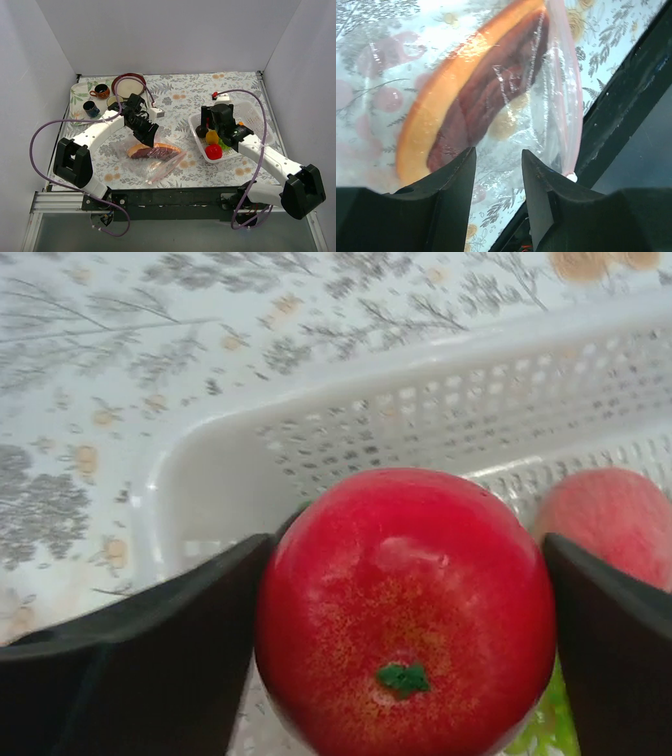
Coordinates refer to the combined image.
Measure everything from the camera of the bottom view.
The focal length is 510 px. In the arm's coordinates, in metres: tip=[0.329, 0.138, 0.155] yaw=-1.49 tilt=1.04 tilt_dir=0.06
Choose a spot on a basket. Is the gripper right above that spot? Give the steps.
Basket: pixel (423, 411)
Spot straight below the gripper: (405, 546)
Offset right in the picture ≈ 0.009 m
Offset up in the picture ≈ 0.063 m
Picture right, in the arm's axes = (cos(yaw), sin(yaw)) = (cos(-1.49), sin(-1.49)) = (0.081, -0.997)
Picture up, in the arm's axes = (-sin(yaw), cos(yaw)) = (0.997, 0.081)
Move = offset right * picture right + offset up * picture up = 0.009 * (0.081, -0.997) + 0.063 * (0.997, 0.081) = (0.064, -0.004) m
Target = tip + move = (0.329, 0.138) + (0.064, -0.004) = (0.393, 0.134) m
Length of the move = sqrt(0.064^2 + (-0.004)^2) = 0.064 m
Lined up (within 0.02 m)? 0.064 >= 0.02, so no
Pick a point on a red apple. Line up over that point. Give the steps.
Red apple: pixel (404, 612)
Spot straight below the gripper: (405, 546)
Offset right in the picture ≈ -0.001 m
Offset up in the picture ≈ -0.015 m
Picture right, in the arm's axes = (cos(yaw), sin(yaw)) = (cos(-1.49), sin(-1.49)) = (0.081, -0.997)
Picture up, in the arm's axes = (-sin(yaw), cos(yaw)) = (0.997, 0.081)
Move = offset right * picture right + offset up * picture up = -0.001 * (0.081, -0.997) + (-0.015) * (0.997, 0.081) = (-0.015, 0.000) m
Target = tip + move = (0.329, 0.138) + (-0.015, 0.000) = (0.314, 0.138) m
Length of the move = sqrt((-0.015)^2 + 0.000^2) = 0.015 m
Lined up already (within 0.02 m)? 0.015 < 0.02, so yes
